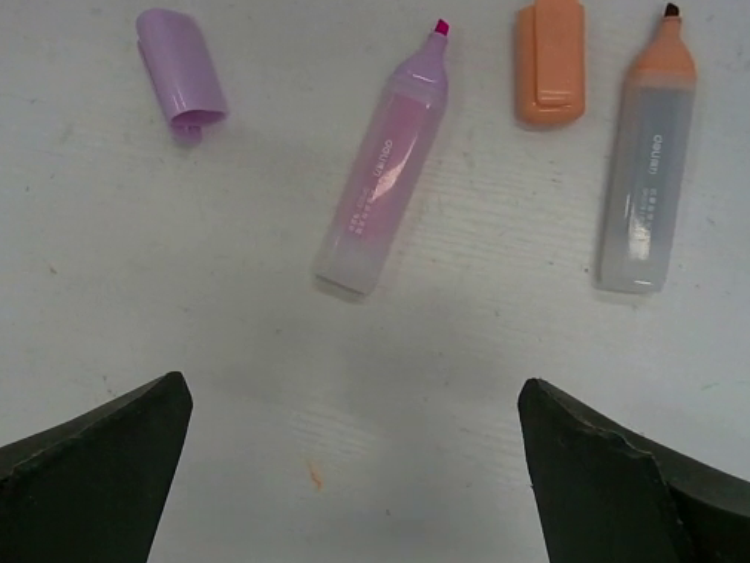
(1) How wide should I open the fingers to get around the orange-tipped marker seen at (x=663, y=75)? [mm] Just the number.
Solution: 24
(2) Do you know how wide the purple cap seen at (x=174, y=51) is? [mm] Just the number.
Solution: 24
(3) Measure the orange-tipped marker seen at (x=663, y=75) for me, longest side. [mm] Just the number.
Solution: 104
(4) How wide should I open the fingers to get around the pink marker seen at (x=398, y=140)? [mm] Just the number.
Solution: 24
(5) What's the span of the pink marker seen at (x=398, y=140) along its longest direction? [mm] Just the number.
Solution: 104
